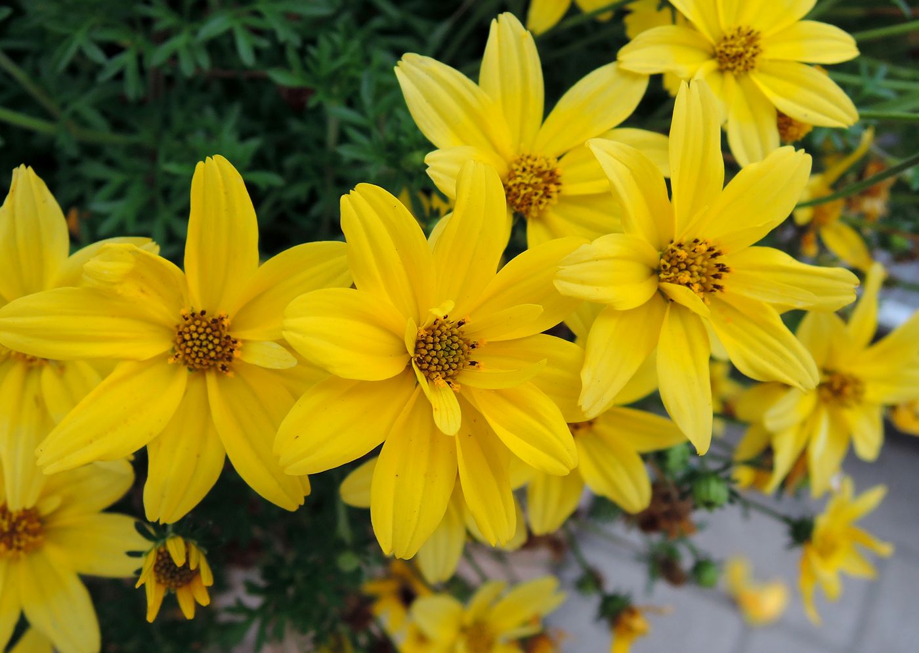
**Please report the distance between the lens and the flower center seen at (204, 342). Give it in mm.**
129 millimeters

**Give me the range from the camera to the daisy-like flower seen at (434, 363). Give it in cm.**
12 centimeters

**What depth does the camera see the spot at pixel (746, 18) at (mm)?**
152 millimeters

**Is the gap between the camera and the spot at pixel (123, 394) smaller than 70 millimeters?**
No

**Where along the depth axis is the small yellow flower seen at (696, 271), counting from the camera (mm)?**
134 millimeters

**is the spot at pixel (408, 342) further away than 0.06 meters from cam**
Yes

